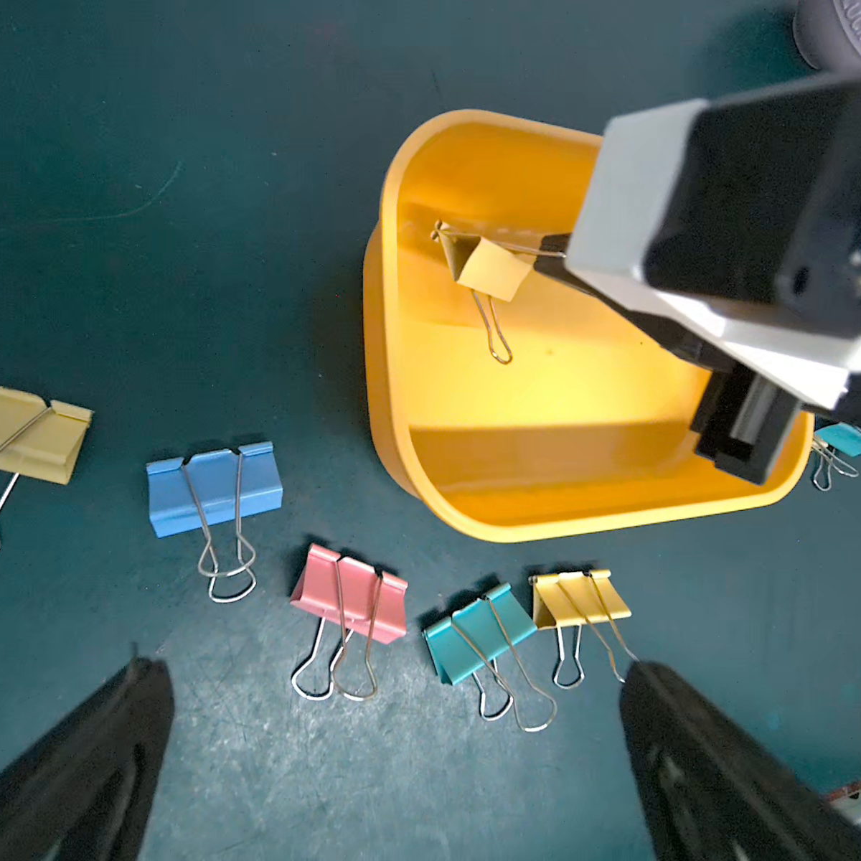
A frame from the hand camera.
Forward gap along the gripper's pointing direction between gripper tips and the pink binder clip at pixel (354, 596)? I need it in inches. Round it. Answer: 4 in along the approach axis.
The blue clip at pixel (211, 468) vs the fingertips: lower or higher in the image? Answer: In the image, the blue clip at pixel (211, 468) appears higher than the fingertips.
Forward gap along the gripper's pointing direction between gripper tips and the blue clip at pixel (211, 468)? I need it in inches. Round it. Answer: 4 in along the approach axis.
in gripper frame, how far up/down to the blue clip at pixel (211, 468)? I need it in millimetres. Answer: The gripper should go 22 mm down.
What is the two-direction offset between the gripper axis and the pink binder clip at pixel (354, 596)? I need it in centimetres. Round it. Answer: You'd move 2 cm left and 8 cm down.
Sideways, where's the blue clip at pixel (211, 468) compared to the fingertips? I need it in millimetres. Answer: Estimate: 79 mm left.
